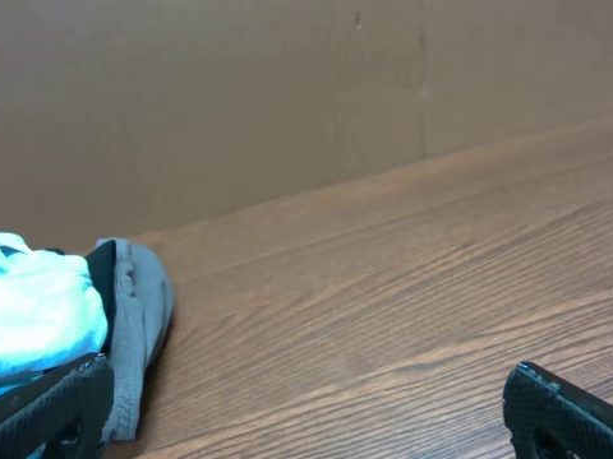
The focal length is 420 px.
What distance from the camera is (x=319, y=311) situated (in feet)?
1.27

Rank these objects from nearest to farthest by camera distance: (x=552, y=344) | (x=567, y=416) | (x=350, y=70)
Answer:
1. (x=567, y=416)
2. (x=552, y=344)
3. (x=350, y=70)

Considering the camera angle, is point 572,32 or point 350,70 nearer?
point 350,70

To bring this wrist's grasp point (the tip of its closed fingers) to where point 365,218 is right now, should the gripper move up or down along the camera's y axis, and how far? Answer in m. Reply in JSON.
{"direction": "up", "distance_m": 0.048}

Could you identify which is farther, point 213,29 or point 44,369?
point 213,29

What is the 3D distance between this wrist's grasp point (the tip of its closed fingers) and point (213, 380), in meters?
0.27

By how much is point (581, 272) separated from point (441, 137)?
1.164ft

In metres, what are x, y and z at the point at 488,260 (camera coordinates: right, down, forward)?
(0.183, 0.031, 0.413)

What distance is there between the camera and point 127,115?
0.52 m

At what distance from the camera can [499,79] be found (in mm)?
657

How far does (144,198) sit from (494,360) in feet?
1.56

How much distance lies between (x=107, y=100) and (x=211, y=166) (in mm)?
151

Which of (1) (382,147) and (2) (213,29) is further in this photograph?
(1) (382,147)

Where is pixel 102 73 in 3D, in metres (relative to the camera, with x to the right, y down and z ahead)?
(-0.243, -0.186, 0.495)

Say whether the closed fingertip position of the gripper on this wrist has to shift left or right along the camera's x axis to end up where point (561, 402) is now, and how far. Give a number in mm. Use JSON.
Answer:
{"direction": "right", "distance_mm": 46}

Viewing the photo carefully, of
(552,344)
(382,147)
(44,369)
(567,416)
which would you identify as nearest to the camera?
(567,416)

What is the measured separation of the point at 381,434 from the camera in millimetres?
270

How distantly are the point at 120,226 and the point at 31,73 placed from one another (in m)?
0.21

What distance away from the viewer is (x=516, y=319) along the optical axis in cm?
33.7

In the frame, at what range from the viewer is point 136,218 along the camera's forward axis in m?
0.59

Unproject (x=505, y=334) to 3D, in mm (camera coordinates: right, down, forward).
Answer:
(158, 84, 326)

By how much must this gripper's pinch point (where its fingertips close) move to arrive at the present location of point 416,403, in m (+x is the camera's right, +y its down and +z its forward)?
(0.076, 0.087, 0.190)

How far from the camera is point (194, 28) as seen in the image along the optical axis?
502 millimetres

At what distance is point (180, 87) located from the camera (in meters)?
0.53

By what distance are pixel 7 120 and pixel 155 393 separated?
1.248 ft

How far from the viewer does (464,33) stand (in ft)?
1.99

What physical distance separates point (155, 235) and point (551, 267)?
492mm
